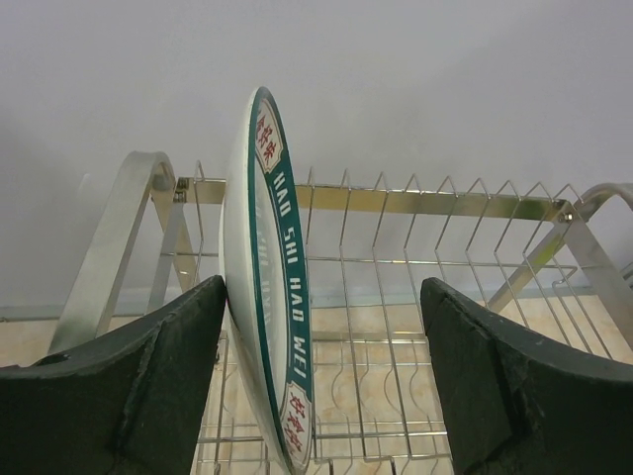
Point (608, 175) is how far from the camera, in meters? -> about 0.555 meters
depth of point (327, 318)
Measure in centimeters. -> about 67.1 centimeters
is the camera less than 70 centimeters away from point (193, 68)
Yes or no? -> yes
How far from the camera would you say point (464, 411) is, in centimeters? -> about 10.4 centimeters
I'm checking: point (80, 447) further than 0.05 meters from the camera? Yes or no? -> yes
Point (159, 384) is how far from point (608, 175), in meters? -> about 0.663 meters
